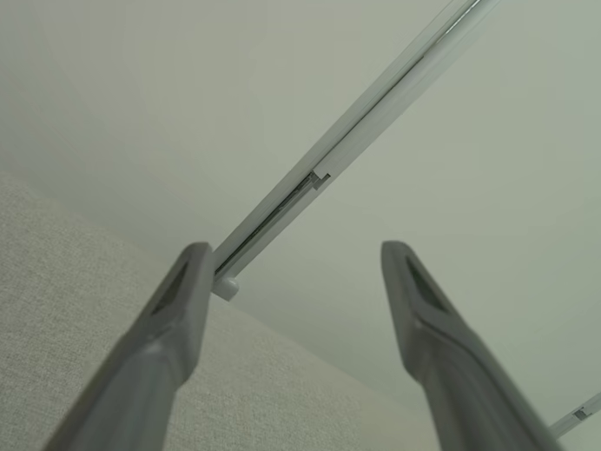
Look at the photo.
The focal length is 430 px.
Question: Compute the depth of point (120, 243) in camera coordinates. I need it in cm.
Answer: The image puts point (120, 243) at a depth of 41.8cm.

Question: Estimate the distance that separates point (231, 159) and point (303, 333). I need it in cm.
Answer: Going straight from point (231, 159) to point (303, 333) covers 39.3cm.

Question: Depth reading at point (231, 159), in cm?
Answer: From where the picture was taken, point (231, 159) is about 70.7cm away.

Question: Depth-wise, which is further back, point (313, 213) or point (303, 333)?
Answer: Comparing point (303, 333) and point (313, 213), the more distant object is point (303, 333).

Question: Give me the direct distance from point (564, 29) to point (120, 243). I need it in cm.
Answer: The distance of point (564, 29) from point (120, 243) is about 72.5cm.

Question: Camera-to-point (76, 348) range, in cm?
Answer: The estimated depth of point (76, 348) from the camera is 27.6cm.

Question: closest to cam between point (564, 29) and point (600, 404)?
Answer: Of point (564, 29) and point (600, 404), the camera is closer to point (564, 29).

